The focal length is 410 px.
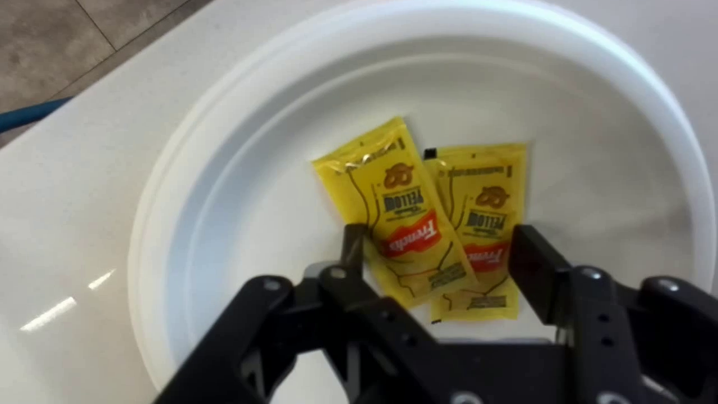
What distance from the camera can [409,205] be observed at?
159 mm

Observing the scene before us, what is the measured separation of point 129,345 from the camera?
175 millimetres

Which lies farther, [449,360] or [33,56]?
[33,56]

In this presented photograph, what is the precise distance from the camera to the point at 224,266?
16.4 centimetres

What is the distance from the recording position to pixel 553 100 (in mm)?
150

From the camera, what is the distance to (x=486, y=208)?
0.16m

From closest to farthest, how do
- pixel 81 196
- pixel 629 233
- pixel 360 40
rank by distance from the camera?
pixel 360 40 → pixel 81 196 → pixel 629 233

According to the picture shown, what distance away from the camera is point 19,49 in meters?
0.91

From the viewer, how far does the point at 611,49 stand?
13.5 cm

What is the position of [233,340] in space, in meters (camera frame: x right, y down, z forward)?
(-0.029, 0.031, 0.093)

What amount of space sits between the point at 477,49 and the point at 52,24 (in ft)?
3.60

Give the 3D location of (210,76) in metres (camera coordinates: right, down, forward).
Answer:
(-0.052, -0.044, 0.143)

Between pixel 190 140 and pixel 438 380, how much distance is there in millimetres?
104

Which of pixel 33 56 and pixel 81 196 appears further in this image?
pixel 33 56

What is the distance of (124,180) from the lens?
0.499 ft

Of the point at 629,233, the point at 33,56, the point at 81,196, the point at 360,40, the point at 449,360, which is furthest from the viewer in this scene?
the point at 33,56

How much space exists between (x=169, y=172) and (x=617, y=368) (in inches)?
5.20

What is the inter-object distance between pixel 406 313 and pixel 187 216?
0.09 metres

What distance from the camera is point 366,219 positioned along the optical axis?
0.16 meters

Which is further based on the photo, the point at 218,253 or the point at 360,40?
the point at 218,253

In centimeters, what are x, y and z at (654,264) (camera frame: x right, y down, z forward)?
(12.8, 2.6, 18.0)

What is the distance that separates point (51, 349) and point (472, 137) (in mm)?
192
